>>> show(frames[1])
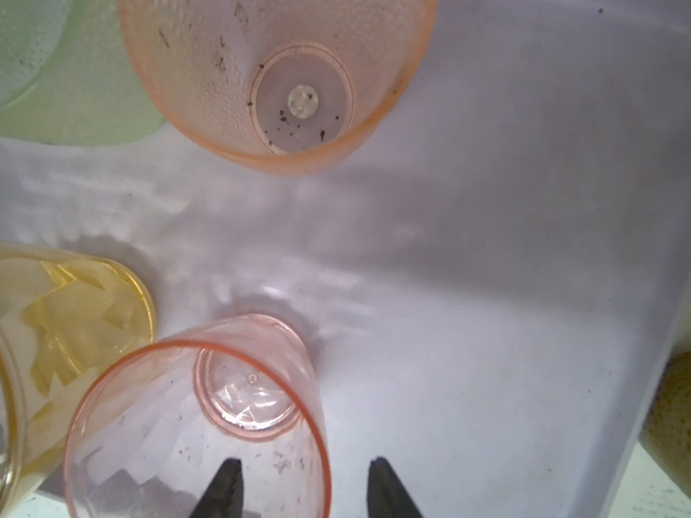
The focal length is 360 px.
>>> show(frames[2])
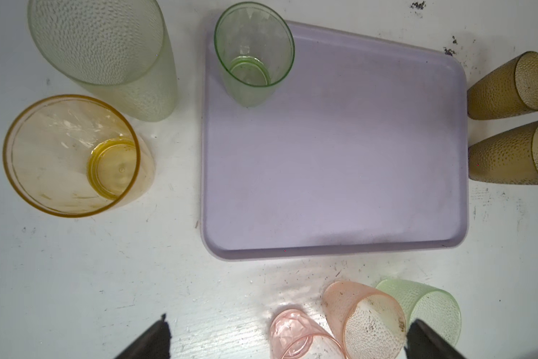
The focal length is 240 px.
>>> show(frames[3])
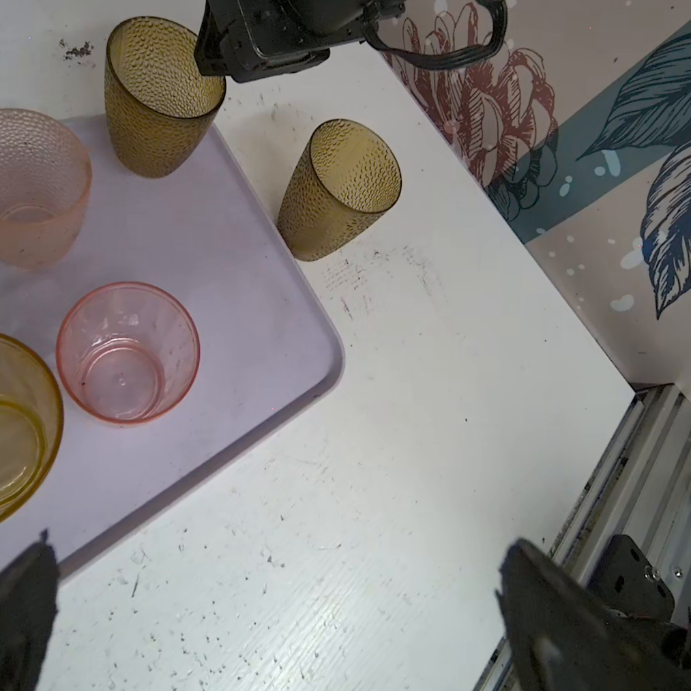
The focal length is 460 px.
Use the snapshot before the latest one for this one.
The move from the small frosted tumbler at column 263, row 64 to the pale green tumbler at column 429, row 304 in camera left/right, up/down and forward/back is 183mm to the right, 258mm down and 28mm back.
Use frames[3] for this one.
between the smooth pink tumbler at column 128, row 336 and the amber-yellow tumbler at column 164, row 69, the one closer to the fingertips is the smooth pink tumbler.
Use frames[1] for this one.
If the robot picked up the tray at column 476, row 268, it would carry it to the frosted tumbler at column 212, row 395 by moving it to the left in the frame.
